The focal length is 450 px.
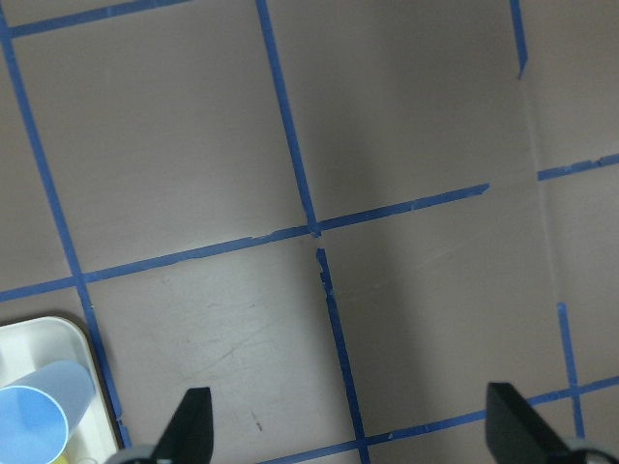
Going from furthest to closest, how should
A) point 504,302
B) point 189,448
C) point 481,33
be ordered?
1. point 504,302
2. point 481,33
3. point 189,448

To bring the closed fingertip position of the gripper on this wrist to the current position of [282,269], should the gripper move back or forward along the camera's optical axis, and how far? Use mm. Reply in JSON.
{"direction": "forward", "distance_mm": 310}

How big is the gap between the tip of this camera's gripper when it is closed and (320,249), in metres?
0.309

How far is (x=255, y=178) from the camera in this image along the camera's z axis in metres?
0.459

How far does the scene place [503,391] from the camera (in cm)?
13.7

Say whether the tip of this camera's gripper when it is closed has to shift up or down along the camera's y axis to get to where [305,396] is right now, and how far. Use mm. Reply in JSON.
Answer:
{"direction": "down", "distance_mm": 120}

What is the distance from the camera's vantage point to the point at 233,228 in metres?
0.467

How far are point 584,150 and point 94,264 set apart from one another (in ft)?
1.692

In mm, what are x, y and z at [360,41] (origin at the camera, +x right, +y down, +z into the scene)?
(47, -189, 438)

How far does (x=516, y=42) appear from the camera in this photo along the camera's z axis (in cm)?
43.3

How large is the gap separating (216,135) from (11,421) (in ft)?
1.100

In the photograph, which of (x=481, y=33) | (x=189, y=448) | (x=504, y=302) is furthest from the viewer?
(x=504, y=302)

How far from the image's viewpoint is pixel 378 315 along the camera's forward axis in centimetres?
47.3

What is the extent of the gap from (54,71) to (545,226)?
1.710 ft

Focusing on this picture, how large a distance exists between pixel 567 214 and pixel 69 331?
53.6 centimetres

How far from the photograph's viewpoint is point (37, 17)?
1.464 feet

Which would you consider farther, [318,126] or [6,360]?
[6,360]

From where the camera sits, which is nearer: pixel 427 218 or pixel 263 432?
pixel 427 218

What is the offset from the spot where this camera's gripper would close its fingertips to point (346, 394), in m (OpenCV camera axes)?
(0.025, 0.117, 0.325)

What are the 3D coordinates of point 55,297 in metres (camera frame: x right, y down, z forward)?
(-0.276, 0.068, 0.482)

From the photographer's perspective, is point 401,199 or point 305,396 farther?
point 305,396

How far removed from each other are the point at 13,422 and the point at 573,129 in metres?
0.609

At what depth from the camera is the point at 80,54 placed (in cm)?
44.9

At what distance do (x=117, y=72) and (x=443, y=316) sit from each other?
41.6cm

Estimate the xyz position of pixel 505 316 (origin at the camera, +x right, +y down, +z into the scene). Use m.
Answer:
(0.201, 0.086, 0.468)

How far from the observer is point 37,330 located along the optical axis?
48.4cm

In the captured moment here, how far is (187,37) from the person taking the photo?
1.455 feet
